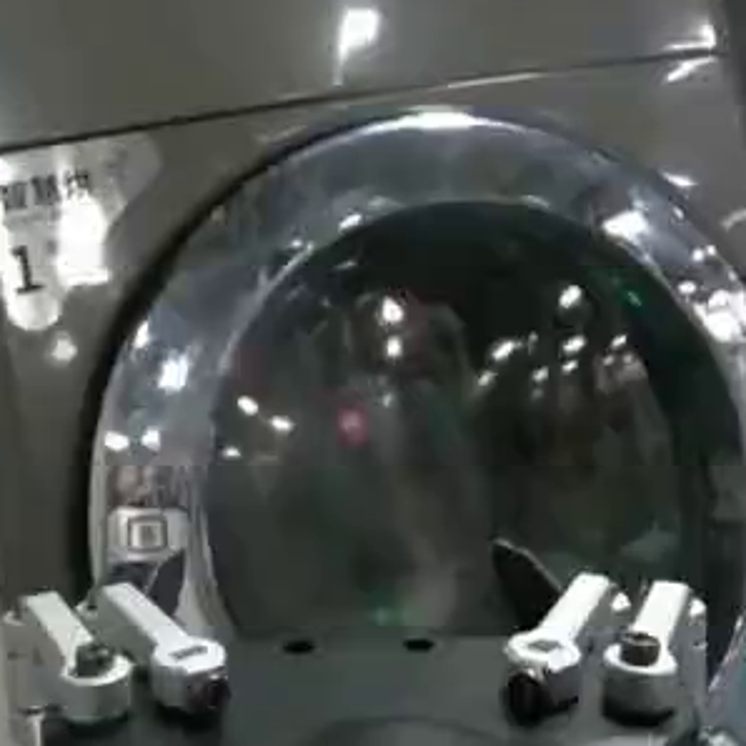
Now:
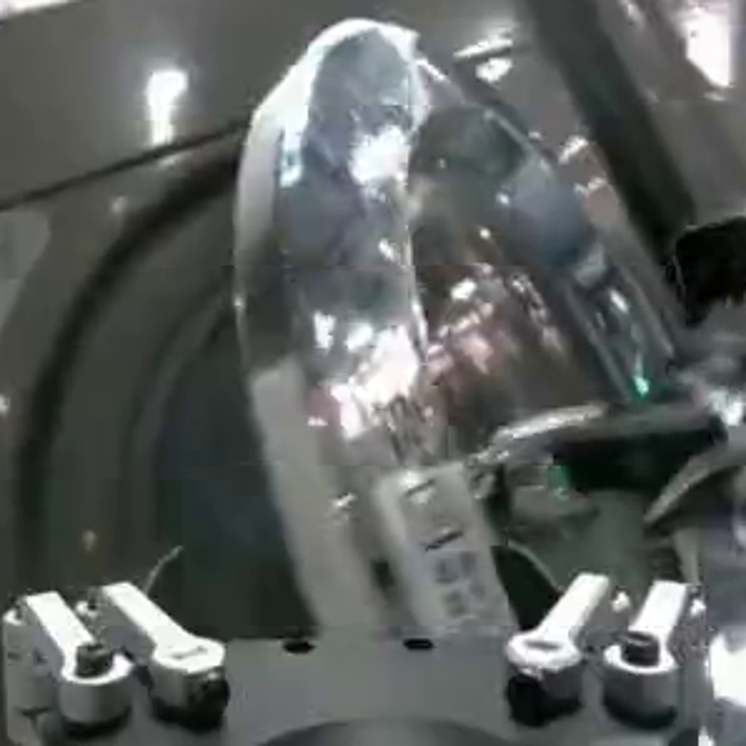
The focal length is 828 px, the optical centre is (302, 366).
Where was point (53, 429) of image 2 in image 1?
[127, 347]
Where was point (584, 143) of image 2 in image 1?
[745, 167]
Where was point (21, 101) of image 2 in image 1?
[164, 29]
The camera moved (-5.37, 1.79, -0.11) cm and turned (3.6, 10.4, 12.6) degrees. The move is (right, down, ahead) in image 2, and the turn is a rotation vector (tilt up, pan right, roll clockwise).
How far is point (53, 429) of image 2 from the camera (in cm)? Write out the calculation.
Same point in image 1: (127, 347)
Lens distortion: small
With the camera's turn undone = (127, 347) rotated by (-3.6, -10.4, -12.6) degrees = (-32, 457)
Shift in x = -32 - 53 = -85 px
Pixels from centre = -32 - 302 = -334 px
Depth = (focal length * move right - pixels from centre * move ahead) / shift = (828 * (-5.37) - (-334) * (-0.11)) / (-85) = (-4446.36 - 36.74) / (-85) = -4483.1 / (-85) = 52.7 cm
